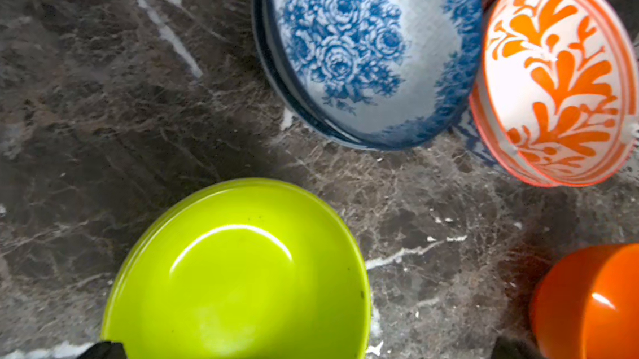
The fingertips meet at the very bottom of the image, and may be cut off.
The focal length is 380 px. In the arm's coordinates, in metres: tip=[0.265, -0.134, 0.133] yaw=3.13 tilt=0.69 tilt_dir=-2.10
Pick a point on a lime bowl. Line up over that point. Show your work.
Lime bowl: at (239, 314)
Spot straight below the gripper: (229, 273)
Gap right in the picture ≈ 0.006 m
Gap up in the picture ≈ -0.020 m
Picture right, in the arm's axes = (cos(yaw), sin(yaw)) = (cos(3.13), sin(3.13)) = (-1.000, 0.012)
Picture up, in the arm's axes = (-sin(yaw), cos(yaw)) = (-0.012, -1.000)
Move = gap right × picture right + gap up × picture up = 0.006 × (-1.000, 0.012) + (-0.020) × (-0.012, -1.000) = (-0.006, 0.020) m
Target = tip + move = (0.265, -0.134) + (-0.006, 0.020) = (0.259, -0.114) m
Length of the move = √((-0.006)² + 0.020²) = 0.021 m
Already lined up (within 0.02 m)? 0.021 ≥ 0.02, so no
